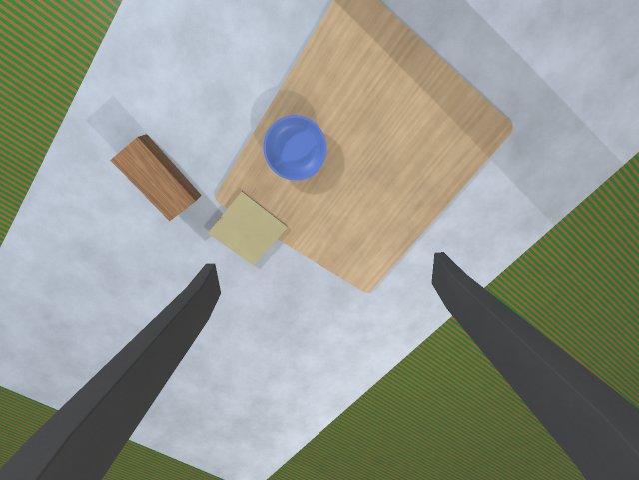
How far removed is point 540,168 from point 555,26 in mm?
169

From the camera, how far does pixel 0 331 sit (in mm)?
536

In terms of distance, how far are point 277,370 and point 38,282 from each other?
39.2 cm

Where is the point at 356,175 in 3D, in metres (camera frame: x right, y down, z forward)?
(0.050, -0.087, 0.455)

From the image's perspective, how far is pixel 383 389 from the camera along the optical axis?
5.951 feet

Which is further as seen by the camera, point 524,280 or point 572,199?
point 524,280

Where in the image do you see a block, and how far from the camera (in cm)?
(156, 176), 42.0 cm

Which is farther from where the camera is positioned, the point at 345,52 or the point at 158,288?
the point at 158,288

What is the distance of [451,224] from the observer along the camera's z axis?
494 millimetres

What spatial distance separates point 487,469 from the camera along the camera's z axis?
213.7cm

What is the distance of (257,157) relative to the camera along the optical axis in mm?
440

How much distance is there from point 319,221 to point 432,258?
185mm

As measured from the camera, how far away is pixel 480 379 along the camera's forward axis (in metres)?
1.81

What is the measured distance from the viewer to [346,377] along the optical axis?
1.993 ft

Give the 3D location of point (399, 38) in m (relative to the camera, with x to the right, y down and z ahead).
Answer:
(0.093, -0.233, 0.392)

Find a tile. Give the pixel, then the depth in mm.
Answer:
[247, 228], 476 mm

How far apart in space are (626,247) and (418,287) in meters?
1.57

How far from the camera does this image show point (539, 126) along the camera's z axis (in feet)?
1.45

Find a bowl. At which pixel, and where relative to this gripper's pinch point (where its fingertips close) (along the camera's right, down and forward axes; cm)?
(295, 147), offset (-3.4, -13.4, 27.8)

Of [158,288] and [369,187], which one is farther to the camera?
[158,288]
